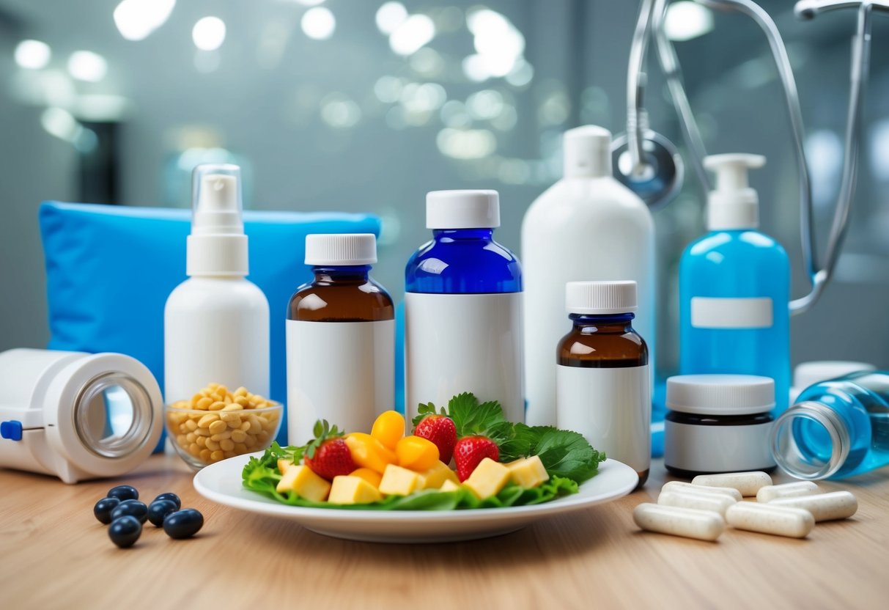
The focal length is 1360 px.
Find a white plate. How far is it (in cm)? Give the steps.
Pixel: (407, 519)
Opposite edges: (197, 491), (624, 494)
Size in pixels = sqrt((624 - 197)^2 + (494 - 491)^2) = 427 px
Real size ≈ 20.2 cm
Depth = focal length * real size / size in pixels = 1360 * 20.2 / 427 = 64.3 cm
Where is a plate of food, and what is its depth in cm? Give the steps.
Pixel: (421, 476)
Opposite edges: (194, 483), (631, 468)
Size in pixels = sqrt((631 - 194)^2 + (483 - 468)^2) = 437 px
Real size ≈ 21.2 cm
Depth = focal length * real size / size in pixels = 1360 * 21.2 / 437 = 66.0 cm
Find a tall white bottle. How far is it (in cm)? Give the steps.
Pixel: (580, 254)
Opposite edges: (538, 424), (607, 130)
Size in pixels = sqrt((607 - 538)^2 + (424 - 130)^2) = 302 px
Real size ≈ 17.9 cm
Depth = focal length * real size / size in pixels = 1360 * 17.9 / 302 = 80.6 cm
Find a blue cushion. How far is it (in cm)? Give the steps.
Pixel: (149, 266)
Opposite edges: (48, 282), (379, 231)
Size in pixels = sqrt((379 - 48)^2 + (282 - 231)^2) = 335 px
Real size ≈ 22.0 cm
Depth = focal length * real size / size in pixels = 1360 * 22.0 / 335 = 89.3 cm
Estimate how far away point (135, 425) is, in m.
0.81
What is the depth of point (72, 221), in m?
0.90
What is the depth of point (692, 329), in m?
0.86
